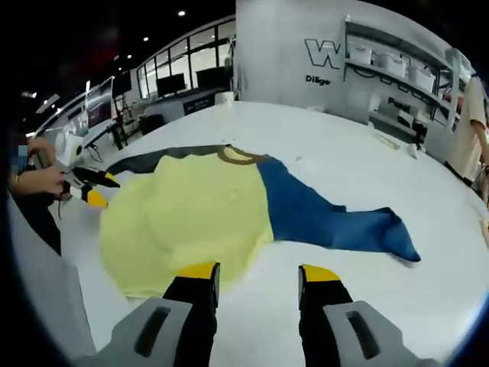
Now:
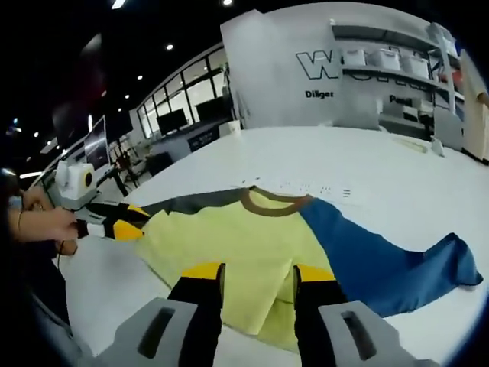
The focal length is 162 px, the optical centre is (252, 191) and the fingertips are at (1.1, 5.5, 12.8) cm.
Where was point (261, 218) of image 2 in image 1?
[228, 164]
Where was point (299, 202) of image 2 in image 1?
[258, 158]
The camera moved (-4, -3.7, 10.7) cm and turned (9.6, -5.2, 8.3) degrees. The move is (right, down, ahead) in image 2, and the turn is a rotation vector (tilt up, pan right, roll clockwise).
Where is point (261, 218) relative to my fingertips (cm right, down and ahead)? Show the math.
In image 1: (228, 164)
Lens distortion: small
Corrected for the turn = (228, 164) rotated by (-9.6, 5.2, -8.3) degrees = (241, 194)
Parallax in y = 194 - 218 = -24 px
Pixels from centre = 194 - 191 = 3 px
Depth = (focal length * move down - pixels from centre * move ahead) / parallax = (162 * (-3.7) - 3 * 10.7) / (-24) = (-599.4 - 32.1) / (-24) = -631.5 / (-24) = 26.3 cm
Right of the camera = (x - centre x) * depth / focal length = (261 - 252) * 26.3 / 162 = 1.5 cm
Down from the camera = (y - centre y) * depth / focal length = (218 - 191) * 26.3 / 162 = 4.4 cm
Offset = (right, down, depth) - fingertips = (1.5, 4.4, 26.3) - (1.1, 5.5, 12.8) = (0.4, -1.1, 13.5) cm
Would closing now pinch that exact spot? no
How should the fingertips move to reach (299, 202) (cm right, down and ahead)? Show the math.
In image 1: (258, 158)
Lens distortion: too large to triangulate
Estimated depth: about 27.6 cm
Right of the camera: about 8.3 cm
Down from the camera: about 1.9 cm
Offset = (right, down, depth) - fingertips = (8.3, 1.9, 27.6) - (1.1, 5.5, 12.8) = (7.2, -3.6, 14.8) cm
Would closing now pinch that exact spot? no
